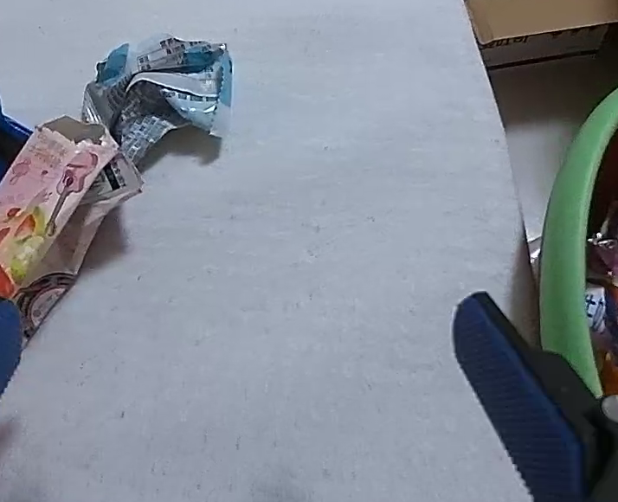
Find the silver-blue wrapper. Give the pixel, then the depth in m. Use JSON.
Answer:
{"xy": [164, 91], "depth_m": 0.251}

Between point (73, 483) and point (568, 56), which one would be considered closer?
point (73, 483)

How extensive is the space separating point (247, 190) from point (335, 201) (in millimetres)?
44

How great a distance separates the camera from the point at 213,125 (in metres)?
0.26

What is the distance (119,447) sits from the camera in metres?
0.22

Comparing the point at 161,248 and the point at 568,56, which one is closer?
the point at 161,248

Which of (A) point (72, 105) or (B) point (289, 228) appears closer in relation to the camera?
(B) point (289, 228)

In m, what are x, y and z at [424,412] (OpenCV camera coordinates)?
(0.050, 0.070, 0.219)

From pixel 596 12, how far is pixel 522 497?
2.134ft

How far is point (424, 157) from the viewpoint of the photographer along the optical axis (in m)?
0.26

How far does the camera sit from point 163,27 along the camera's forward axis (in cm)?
30.8

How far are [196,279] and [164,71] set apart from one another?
0.10 meters

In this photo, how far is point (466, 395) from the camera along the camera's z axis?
0.22 m

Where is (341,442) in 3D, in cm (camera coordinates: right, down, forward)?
(1.5, 8.2, 21.8)

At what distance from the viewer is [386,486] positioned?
0.21 metres

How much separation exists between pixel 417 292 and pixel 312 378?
59 millimetres

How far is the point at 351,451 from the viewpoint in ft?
0.71

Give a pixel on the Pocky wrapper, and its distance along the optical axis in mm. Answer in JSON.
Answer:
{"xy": [22, 238], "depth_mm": 202}

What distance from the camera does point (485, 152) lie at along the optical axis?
0.844ft
